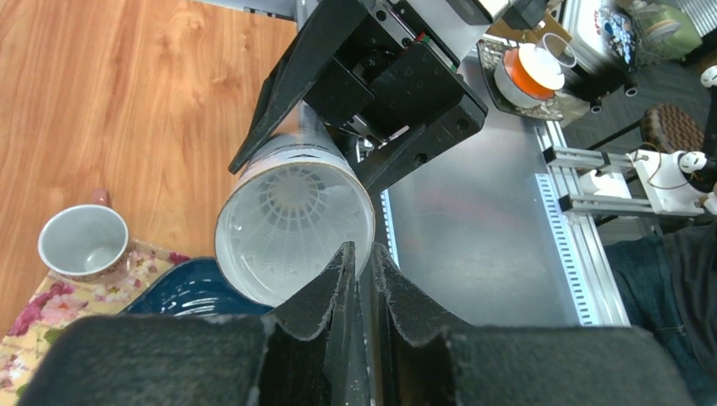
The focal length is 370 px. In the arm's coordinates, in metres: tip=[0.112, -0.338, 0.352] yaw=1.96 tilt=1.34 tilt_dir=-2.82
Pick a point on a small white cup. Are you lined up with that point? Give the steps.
Small white cup: pixel (83, 241)
Going straight down, the gripper lands at: (272, 334)
Gap right in the picture ~ -0.206 m
Gap up in the picture ~ 0.075 m
Picture right, in the arm's axes = (cos(yaw), sin(yaw)) = (cos(1.96), sin(1.96)) = (-0.379, 0.925)
Picture up, in the arm's axes = (-sin(yaw), cos(yaw)) = (-0.925, -0.379)
Move = gap right * picture right + gap up * picture up = -0.206 * (-0.379, 0.925) + 0.075 * (-0.925, -0.379) = (0.009, -0.219) m
New position = tip + move = (0.112, -0.338) + (0.009, -0.219) = (0.121, -0.557) m
Distance to move = sqrt(0.009**2 + (-0.219)**2) = 0.219 m
Lined up (within 0.02 m)? 0.219 >= 0.02, so no
